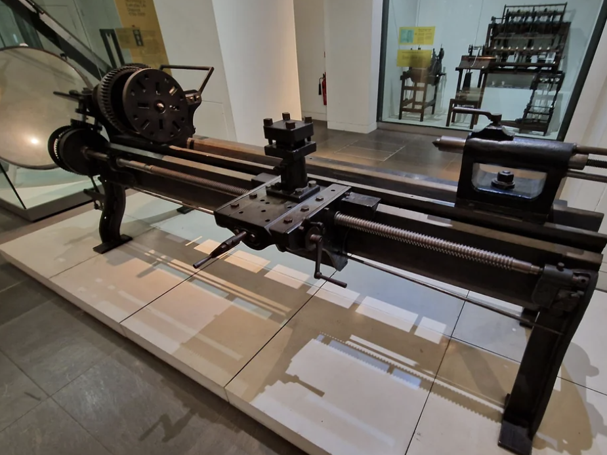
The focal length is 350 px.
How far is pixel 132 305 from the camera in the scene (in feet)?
5.80

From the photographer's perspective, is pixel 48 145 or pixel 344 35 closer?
pixel 48 145

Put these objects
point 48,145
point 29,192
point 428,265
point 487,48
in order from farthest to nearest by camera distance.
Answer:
point 487,48, point 29,192, point 48,145, point 428,265

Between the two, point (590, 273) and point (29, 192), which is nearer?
point (590, 273)

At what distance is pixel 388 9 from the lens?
4.20m

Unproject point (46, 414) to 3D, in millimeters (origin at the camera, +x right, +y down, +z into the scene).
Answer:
(-1002, 729, 1398)

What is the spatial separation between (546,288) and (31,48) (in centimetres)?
377

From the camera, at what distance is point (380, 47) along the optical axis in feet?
14.1

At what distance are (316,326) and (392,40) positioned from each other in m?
4.14

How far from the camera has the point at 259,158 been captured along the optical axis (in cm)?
152

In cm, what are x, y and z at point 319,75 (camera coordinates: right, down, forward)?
(25, -227, 518)

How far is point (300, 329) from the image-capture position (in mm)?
1580

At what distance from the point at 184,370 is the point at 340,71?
4.03 meters

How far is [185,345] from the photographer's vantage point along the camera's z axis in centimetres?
154

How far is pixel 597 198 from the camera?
1702 millimetres

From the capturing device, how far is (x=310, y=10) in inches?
190

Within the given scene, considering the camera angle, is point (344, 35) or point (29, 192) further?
point (344, 35)

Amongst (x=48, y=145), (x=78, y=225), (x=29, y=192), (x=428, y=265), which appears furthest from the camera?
(x=29, y=192)

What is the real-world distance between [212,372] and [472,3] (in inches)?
183

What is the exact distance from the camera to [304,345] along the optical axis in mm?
1502

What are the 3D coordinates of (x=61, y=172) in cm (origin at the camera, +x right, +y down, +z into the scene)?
(-232, -53, 340)

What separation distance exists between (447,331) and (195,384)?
1.10 metres

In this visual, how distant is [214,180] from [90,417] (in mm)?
1027
